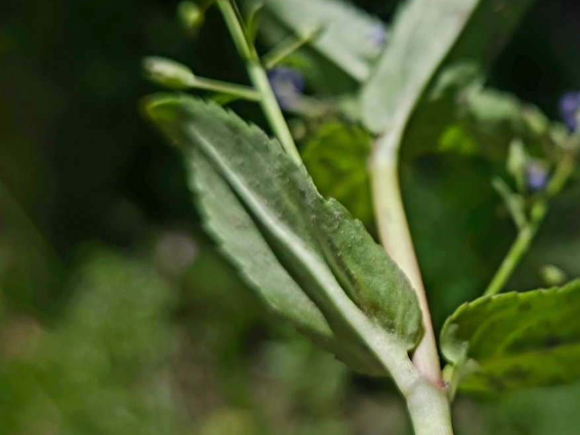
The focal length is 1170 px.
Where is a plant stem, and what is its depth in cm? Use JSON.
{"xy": [401, 241], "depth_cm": 12.1}
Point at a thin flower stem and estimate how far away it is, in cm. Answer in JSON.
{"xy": [258, 78], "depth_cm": 12.8}
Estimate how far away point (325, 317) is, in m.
0.117
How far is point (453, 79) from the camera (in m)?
0.138
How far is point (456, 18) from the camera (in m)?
0.137
